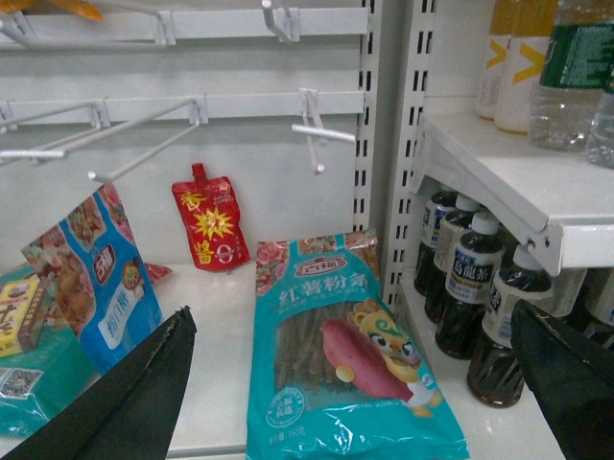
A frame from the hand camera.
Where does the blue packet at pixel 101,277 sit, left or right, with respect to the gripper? left
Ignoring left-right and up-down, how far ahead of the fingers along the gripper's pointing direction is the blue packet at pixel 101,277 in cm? 21.2
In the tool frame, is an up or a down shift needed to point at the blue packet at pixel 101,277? down
